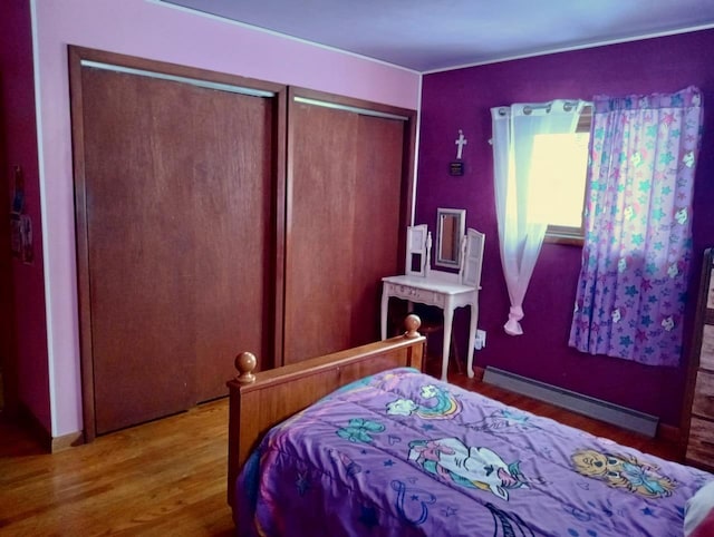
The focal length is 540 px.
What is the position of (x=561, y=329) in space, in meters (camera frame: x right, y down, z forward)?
(1.31, 0.39, 3.46)

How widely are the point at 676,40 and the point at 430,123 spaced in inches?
65.5

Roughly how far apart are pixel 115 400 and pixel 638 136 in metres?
3.17

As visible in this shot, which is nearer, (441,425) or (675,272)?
(441,425)

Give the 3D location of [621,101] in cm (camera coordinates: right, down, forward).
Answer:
(148, -93, 300)

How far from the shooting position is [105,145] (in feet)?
8.75

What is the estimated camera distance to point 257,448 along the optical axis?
1959 mm

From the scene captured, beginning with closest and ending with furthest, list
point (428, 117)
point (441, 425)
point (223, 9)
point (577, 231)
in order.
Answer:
point (441, 425), point (223, 9), point (577, 231), point (428, 117)

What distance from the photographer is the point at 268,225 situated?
3389 mm

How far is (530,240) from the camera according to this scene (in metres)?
3.45

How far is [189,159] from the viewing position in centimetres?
297

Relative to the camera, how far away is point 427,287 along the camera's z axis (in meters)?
3.65

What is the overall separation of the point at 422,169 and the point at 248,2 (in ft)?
6.24

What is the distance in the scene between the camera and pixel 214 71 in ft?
9.70

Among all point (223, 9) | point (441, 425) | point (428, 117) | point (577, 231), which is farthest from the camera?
point (428, 117)

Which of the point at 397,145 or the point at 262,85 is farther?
the point at 397,145

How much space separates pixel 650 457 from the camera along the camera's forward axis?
6.04 feet

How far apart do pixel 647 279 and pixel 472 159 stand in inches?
55.8

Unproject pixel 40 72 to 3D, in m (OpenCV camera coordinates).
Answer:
(-1.40, -0.87, 2.39)

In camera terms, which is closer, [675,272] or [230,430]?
[230,430]

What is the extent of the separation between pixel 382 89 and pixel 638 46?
1.61 meters

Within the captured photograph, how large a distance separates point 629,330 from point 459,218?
1.37 metres

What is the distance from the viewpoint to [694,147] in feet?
9.14
